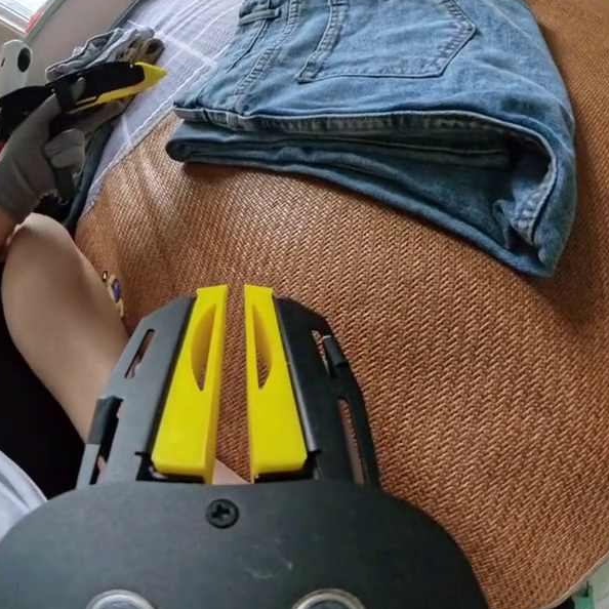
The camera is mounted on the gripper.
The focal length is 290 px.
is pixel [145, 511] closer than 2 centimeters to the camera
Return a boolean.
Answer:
false
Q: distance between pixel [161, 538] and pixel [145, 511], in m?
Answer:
approximately 0.006 meters
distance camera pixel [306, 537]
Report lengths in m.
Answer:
approximately 0.043 meters
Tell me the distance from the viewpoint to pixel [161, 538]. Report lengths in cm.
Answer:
approximately 3.7 centimeters
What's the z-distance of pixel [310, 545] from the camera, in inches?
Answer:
approximately 1.6 inches
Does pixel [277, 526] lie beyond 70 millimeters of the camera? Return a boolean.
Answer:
false
